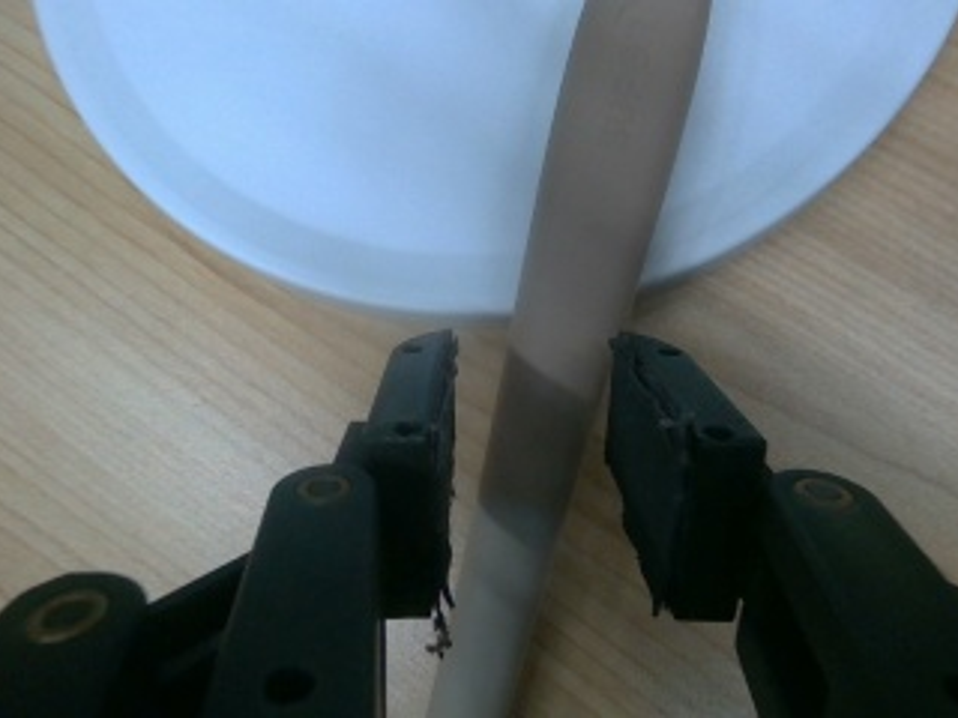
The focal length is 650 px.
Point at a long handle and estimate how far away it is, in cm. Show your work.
Position in the image: (585, 255)
Edges: (506, 342), (607, 369)
Size in pixels = sqrt((607 - 506)^2 + (369 - 342)^2) = 105 px
True size ≈ 1.5 cm
Depth = focal length * true size / size in pixels = 650 * 1.5 / 105 = 9.3 cm
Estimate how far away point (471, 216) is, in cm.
13.2
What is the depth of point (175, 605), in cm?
6.3
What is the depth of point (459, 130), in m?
0.135
